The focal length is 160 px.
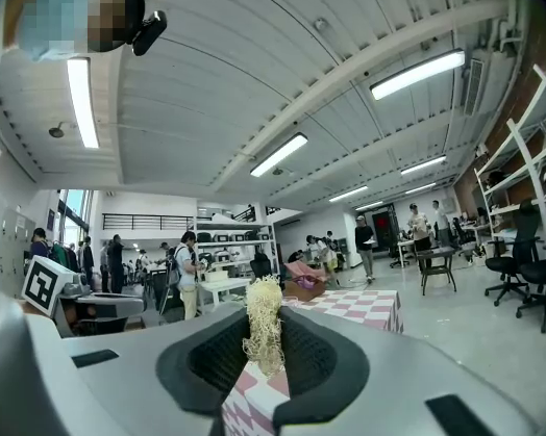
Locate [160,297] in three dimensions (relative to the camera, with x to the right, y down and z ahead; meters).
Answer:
(-2.061, 1.436, 2.297)

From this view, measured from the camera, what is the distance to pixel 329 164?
3579mm

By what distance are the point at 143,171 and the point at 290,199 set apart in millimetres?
4254

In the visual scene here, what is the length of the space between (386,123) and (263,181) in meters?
2.975

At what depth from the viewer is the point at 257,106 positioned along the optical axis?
6.116 ft

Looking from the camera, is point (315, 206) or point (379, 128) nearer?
point (379, 128)

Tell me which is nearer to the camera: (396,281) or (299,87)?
(299,87)

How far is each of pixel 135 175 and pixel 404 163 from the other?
667.5 centimetres

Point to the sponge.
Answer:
(262, 325)

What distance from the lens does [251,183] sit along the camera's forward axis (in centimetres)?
404.6

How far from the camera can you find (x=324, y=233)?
5.726m

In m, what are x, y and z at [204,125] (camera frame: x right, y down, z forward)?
(-0.959, -1.343, 1.983)

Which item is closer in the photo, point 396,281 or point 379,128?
point 379,128

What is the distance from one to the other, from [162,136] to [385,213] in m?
7.306

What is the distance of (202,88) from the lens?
144.8 centimetres

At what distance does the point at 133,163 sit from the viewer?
2247 millimetres

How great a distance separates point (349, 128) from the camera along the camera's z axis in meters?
2.431

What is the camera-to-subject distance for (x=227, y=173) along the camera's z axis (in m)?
3.033

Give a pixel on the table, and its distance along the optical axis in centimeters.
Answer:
[356, 306], 59.8 centimeters
